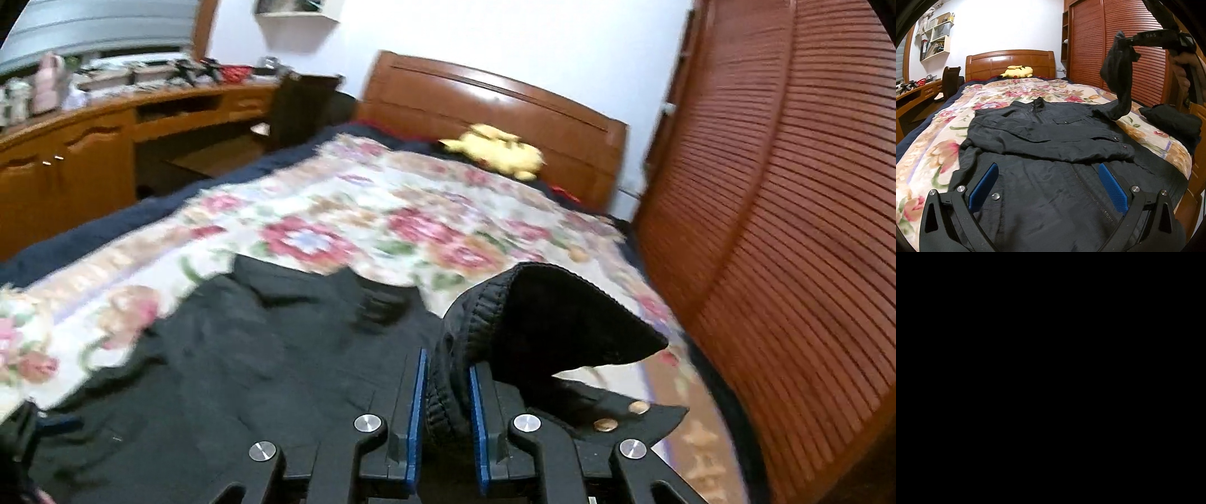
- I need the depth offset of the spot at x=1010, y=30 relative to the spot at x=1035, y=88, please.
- 210 millimeters
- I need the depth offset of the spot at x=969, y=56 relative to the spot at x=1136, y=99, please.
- 532 millimeters
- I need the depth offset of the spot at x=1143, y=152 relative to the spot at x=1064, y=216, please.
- 134 millimeters
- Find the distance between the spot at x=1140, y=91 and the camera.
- 691 millimeters
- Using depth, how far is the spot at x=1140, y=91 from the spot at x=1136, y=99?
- 83 millimeters
